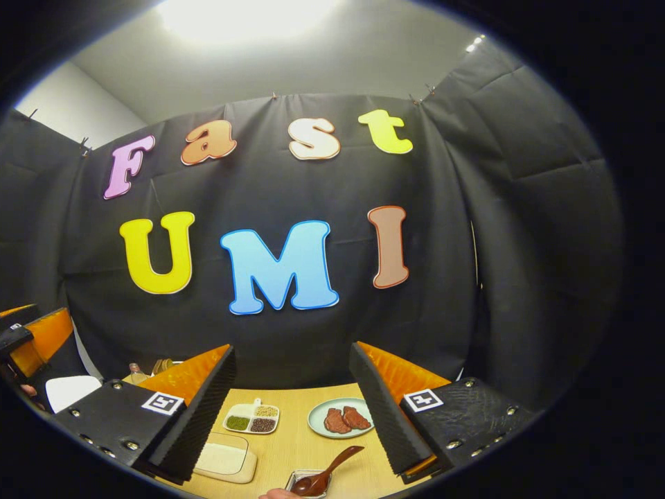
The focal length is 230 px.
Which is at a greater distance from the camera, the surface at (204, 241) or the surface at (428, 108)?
the surface at (428, 108)
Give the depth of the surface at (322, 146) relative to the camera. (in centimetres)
74.6 cm
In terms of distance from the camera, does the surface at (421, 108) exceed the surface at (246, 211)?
yes
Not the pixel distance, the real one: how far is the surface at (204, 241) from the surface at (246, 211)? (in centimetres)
18.2 cm
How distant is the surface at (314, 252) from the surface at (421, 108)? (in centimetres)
97.6 cm
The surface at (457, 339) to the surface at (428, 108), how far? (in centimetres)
116.6 cm
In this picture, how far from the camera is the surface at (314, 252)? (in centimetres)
69.7 cm
